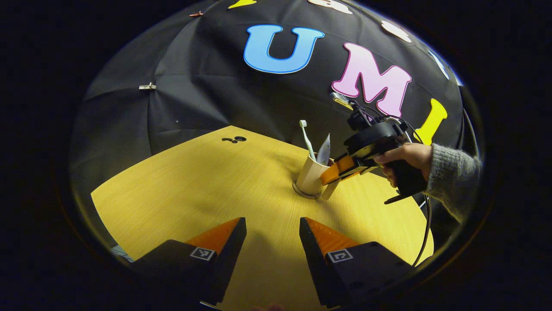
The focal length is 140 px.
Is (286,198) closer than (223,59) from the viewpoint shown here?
Yes

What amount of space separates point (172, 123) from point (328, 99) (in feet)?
2.513

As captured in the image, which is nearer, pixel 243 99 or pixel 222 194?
pixel 222 194

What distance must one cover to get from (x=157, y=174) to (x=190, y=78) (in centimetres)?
60.3

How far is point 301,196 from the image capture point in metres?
0.349

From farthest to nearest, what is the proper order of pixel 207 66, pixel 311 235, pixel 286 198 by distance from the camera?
pixel 207 66, pixel 286 198, pixel 311 235

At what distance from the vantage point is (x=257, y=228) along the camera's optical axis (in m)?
0.227

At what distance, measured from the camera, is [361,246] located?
6.9 centimetres

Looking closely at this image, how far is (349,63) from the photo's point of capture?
1.183ft

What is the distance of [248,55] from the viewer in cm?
43.5

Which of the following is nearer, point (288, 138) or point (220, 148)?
point (220, 148)

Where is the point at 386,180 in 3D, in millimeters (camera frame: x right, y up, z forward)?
(646, -146, 608)

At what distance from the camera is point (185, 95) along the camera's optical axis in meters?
0.537

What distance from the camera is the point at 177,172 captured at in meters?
0.292

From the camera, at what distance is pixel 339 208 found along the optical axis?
331 millimetres

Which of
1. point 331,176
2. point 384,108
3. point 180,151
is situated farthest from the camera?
point 384,108

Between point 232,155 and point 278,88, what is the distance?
1.225 feet

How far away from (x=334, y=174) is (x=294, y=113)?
418 mm

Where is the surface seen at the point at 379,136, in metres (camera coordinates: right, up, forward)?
(0.153, 0.037, 0.159)

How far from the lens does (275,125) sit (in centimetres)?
67.4

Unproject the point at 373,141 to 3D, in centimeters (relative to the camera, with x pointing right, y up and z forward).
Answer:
(14.4, 2.8, 16.5)

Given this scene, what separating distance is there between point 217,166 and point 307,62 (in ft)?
1.776

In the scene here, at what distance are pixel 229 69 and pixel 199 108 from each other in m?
0.278
